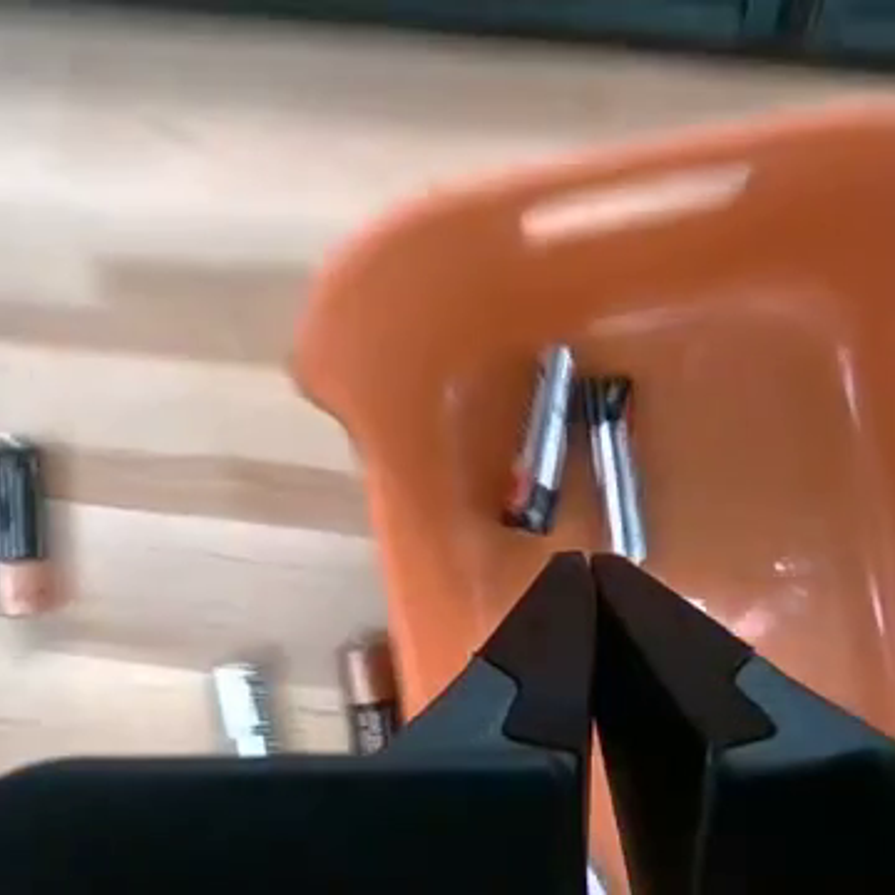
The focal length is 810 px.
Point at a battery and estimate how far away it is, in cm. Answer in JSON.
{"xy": [538, 468], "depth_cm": 20.9}
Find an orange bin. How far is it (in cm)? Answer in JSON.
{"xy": [801, 264], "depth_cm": 20.7}
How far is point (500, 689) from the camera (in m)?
0.068
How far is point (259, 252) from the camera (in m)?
0.230
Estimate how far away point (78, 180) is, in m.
0.233
